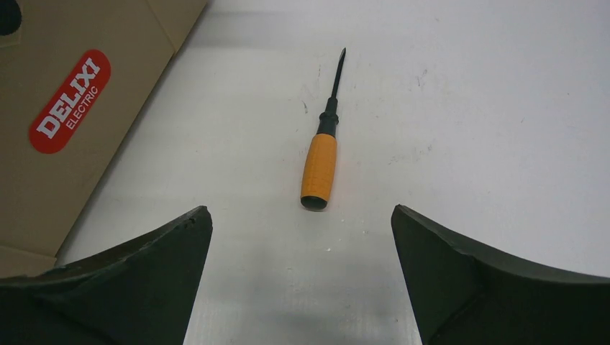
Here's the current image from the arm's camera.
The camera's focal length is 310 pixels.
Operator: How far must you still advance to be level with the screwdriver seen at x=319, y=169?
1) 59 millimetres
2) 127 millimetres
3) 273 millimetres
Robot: 1) 59 millimetres
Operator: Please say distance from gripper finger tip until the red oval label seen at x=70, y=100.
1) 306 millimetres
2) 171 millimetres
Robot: 2) 171 millimetres
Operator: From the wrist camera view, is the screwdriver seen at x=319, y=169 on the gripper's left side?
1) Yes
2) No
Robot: 2) No
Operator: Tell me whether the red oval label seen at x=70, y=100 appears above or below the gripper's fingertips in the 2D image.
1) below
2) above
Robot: 2) above
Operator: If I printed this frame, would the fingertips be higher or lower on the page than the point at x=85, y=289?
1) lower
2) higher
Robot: 2) higher
